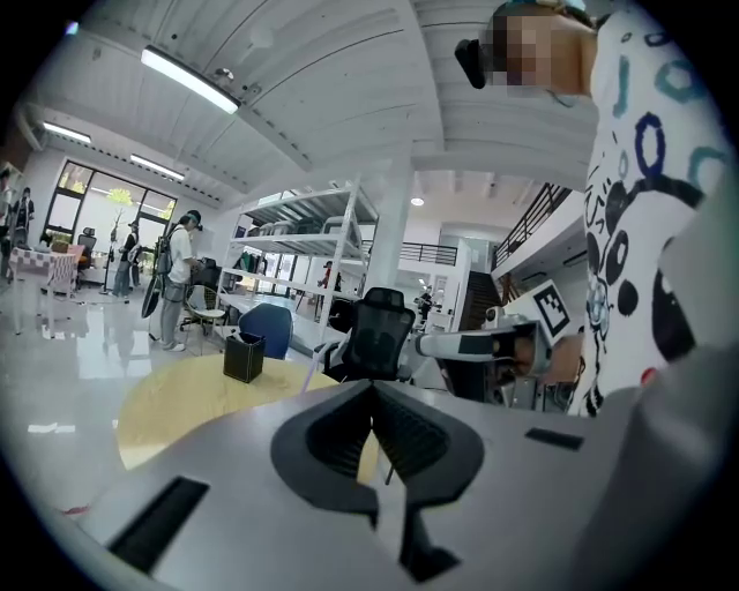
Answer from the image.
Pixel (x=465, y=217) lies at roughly 6.7 m from the camera.
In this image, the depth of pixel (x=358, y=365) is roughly 1.4 m.
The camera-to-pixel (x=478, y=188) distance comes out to 5.9 m.
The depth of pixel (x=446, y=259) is 7.1 m.
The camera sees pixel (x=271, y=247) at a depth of 2.1 m.
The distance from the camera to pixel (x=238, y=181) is 2.8 m.
